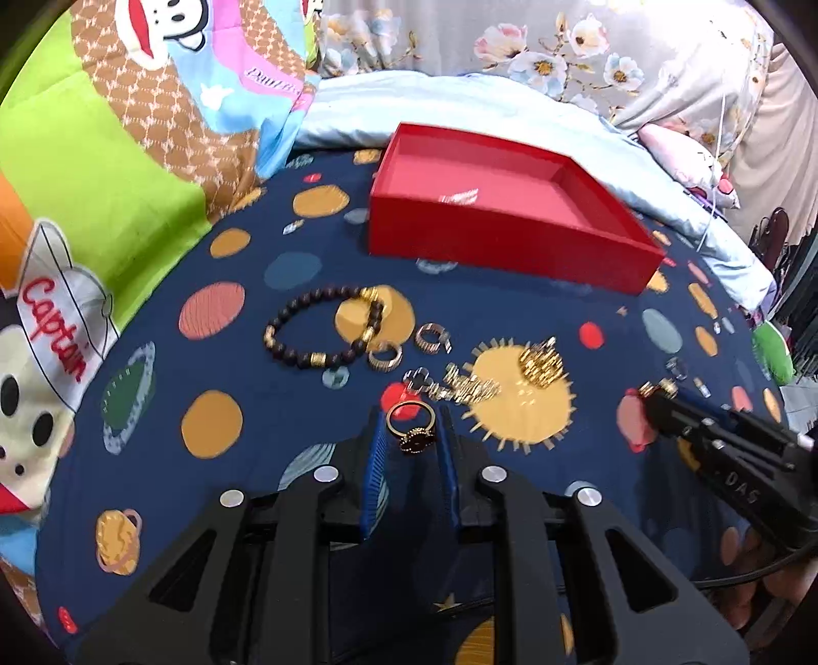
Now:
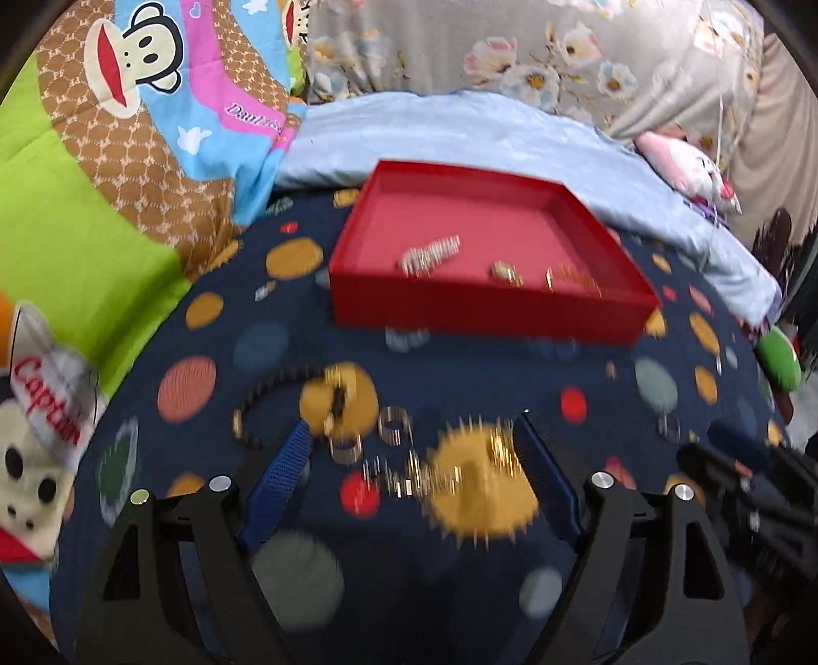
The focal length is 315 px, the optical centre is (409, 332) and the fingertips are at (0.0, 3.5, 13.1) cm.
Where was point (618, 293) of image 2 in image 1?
[628, 240]
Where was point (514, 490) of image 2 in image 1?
[548, 401]
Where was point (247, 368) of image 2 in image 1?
[279, 287]
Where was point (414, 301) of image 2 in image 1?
[448, 229]
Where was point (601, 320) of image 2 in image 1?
[613, 268]
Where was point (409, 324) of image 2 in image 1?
[440, 256]
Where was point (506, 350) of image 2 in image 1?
[529, 286]
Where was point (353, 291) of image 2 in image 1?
[393, 215]
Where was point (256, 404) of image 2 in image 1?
[290, 319]
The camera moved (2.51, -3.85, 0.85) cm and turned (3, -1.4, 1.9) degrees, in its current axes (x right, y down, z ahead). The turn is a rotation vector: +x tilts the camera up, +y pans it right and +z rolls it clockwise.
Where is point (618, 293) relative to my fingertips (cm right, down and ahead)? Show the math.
Same point in image 1: (628, 240)
Lens distortion: too large to triangulate
Depth ≈ 23.5 cm
Right of the camera ≈ 18.7 cm
Down from the camera ≈ -3.5 cm
Offset = (right, down, depth) - fingertips = (18.7, -3.5, 23.5) - (0.0, 3.5, 13.1) = (18.7, -7.0, 10.4) cm
Between the fingers? no
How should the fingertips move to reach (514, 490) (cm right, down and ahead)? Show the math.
Same point in image 1: (548, 401)
Lens distortion: too large to triangulate
Depth ≈ 14.3 cm
Right of the camera ≈ 5.5 cm
Down from the camera ≈ 8.2 cm
Offset = (right, down, depth) - fingertips = (5.5, 8.2, 14.3) - (0.0, 3.5, 13.1) = (5.5, 4.7, 1.2) cm
Between the fingers? no
